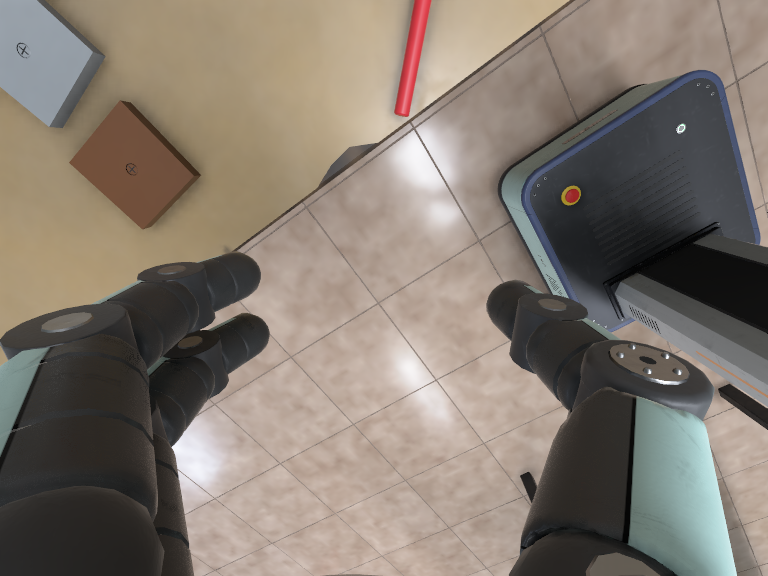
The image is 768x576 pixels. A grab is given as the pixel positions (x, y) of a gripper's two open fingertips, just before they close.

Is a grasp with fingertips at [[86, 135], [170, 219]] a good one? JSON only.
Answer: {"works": true}

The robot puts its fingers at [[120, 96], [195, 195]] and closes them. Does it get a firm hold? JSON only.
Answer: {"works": true}

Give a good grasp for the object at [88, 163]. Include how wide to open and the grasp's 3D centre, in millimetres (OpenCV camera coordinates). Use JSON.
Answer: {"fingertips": [[109, 202], [172, 132]], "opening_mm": 90, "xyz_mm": [-210, -103, 283]}

